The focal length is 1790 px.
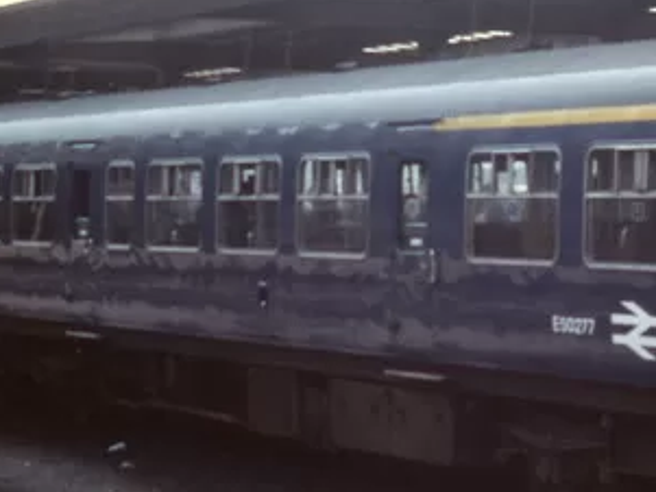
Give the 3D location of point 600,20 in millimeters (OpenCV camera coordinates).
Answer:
(2727, -2266, 17789)

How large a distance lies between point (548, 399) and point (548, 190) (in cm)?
132

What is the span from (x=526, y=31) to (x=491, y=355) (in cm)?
700

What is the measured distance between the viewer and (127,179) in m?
16.4

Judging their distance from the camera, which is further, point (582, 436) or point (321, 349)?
point (321, 349)

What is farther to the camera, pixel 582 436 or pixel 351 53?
pixel 351 53

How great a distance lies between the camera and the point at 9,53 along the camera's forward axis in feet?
72.0

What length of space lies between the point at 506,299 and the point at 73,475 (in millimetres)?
5711

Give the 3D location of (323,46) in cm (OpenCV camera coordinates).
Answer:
(-5, -236, 2129)

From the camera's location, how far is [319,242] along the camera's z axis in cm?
1355

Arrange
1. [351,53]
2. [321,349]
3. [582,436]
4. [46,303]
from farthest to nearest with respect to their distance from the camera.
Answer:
1. [351,53]
2. [46,303]
3. [321,349]
4. [582,436]

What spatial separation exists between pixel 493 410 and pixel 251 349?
2.89m

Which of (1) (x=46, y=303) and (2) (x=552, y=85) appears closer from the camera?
(2) (x=552, y=85)

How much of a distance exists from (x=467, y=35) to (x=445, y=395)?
7.22 meters

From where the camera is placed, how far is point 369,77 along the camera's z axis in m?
13.8

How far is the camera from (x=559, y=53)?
1214 centimetres

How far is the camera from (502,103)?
1171 centimetres

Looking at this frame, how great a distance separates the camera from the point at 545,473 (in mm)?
11830

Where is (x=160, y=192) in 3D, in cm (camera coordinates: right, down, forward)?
(-146, -47, 1589)

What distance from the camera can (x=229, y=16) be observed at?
18.3m

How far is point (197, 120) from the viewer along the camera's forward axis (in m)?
15.5

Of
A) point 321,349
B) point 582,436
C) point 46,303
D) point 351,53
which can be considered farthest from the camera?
point 351,53

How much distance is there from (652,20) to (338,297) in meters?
6.01
